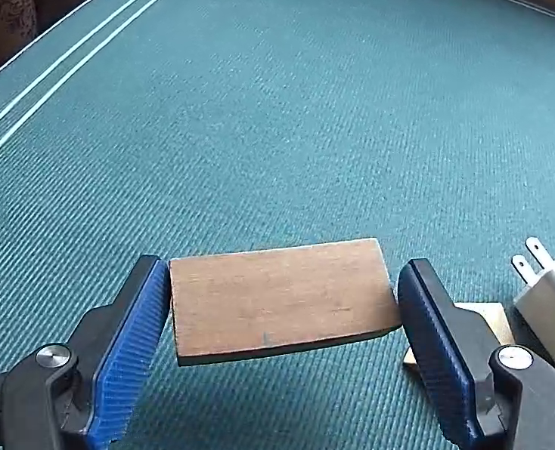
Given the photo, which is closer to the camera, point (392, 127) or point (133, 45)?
point (392, 127)

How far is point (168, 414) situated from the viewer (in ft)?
0.448

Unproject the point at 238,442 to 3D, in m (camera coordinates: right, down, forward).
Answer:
(-0.012, 0.069, 0.134)

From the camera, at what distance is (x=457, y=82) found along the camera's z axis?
27.1 centimetres

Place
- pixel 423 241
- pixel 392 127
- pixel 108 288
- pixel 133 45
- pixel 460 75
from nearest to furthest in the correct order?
pixel 108 288, pixel 423 241, pixel 392 127, pixel 133 45, pixel 460 75

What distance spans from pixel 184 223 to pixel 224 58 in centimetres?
12.1

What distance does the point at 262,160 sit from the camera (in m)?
0.210

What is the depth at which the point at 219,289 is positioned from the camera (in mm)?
119

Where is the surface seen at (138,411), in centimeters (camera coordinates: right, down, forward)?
(-4.3, 6.1, 13.5)

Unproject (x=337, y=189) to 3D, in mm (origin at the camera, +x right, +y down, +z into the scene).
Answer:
(26, -15, 204)

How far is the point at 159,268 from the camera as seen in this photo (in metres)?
0.118

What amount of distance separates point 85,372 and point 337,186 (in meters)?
0.148

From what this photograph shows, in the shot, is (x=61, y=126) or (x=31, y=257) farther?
(x=61, y=126)

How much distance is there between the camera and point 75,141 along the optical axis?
202mm

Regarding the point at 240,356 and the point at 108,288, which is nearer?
the point at 240,356

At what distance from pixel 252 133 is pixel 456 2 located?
26.3cm

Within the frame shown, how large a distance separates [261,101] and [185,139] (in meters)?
0.049

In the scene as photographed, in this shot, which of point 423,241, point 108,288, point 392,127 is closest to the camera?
point 108,288

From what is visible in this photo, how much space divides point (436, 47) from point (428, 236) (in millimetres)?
172

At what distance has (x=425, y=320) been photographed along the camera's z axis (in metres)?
0.103

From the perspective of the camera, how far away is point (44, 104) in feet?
0.701

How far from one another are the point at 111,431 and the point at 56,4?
670 millimetres

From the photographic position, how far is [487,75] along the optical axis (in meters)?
0.282
